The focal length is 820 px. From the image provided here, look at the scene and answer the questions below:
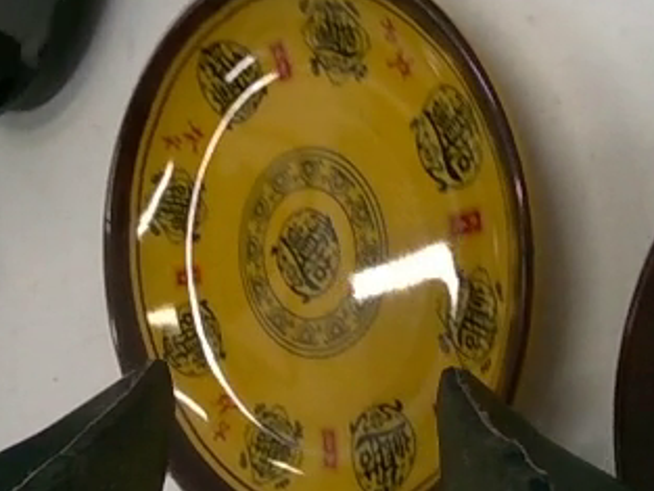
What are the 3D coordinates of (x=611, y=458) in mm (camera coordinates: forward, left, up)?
(161, -57, -43)

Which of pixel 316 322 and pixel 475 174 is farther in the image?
pixel 316 322

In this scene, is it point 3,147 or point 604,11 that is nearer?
point 604,11

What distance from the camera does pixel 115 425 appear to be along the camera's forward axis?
109mm

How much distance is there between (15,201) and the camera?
13.24 inches

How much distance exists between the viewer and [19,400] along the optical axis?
1.117ft

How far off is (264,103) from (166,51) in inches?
1.36

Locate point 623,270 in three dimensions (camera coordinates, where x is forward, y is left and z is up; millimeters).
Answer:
(158, -58, -5)

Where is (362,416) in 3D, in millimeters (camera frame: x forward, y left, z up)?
(202, -9, -43)

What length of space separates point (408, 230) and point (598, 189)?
4.6 centimetres

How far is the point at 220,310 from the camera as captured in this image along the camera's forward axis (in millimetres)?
241

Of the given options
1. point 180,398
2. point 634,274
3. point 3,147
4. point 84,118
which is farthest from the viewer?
point 3,147

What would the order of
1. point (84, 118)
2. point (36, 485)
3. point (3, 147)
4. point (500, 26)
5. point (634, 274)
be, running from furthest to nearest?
point (3, 147), point (84, 118), point (500, 26), point (634, 274), point (36, 485)

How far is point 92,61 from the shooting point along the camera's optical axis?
29.2cm

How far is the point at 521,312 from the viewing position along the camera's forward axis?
0.158 m

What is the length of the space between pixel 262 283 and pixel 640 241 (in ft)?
0.350

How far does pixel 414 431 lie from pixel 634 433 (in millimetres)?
59

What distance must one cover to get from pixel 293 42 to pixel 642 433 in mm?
128

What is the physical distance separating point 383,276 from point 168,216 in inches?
3.32

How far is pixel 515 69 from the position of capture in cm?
17.5

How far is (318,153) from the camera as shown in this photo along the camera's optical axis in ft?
0.694

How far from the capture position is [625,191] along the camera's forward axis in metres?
0.158

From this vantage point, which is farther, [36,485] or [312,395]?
[312,395]
